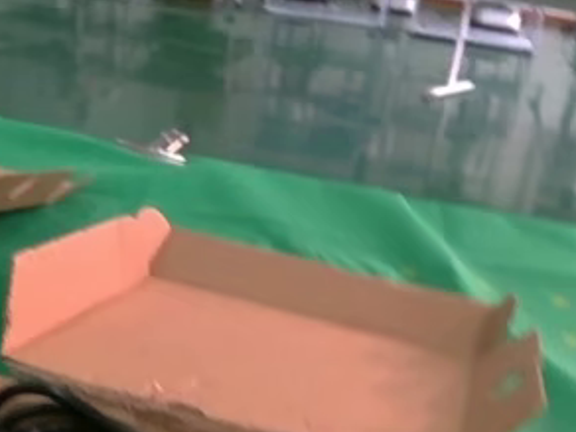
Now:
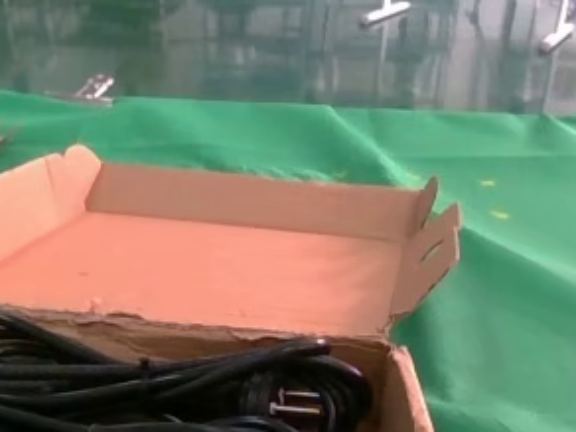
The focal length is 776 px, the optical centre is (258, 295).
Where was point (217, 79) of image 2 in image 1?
[275, 133]
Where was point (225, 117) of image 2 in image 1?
[297, 193]
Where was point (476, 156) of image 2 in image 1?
[549, 271]
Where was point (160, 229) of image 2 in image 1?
[223, 308]
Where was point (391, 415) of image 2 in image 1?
out of view
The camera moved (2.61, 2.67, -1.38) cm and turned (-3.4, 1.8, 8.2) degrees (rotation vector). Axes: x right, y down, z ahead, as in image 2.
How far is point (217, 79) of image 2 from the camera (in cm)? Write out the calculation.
In image 1: (275, 133)
Lens distortion: small
Corrected for the turn = (275, 133) rotated by (3.4, -1.8, -8.2) degrees = (224, 85)
Disparity in x = 224 - 217 = 7 px, too small to triangulate
Depth: about 290.9 cm
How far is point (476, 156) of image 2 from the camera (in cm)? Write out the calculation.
In image 1: (549, 271)
Lens distortion: small
Corrected for the turn = (549, 271) rotated by (3.4, -1.8, -8.2) degrees = (513, 186)
Disparity in x = 513 - 476 = 37 px
Pixels from centre = 513 - 258 = 255 px
Depth = (focal length * move right - pixels from centre * move ahead) / disparity = (776 * 2.61 - 255 * (-1.38)) / 37 = (2025.36 - (-351.9)) / 37 = 2377.26 / 37 = 64.3 cm
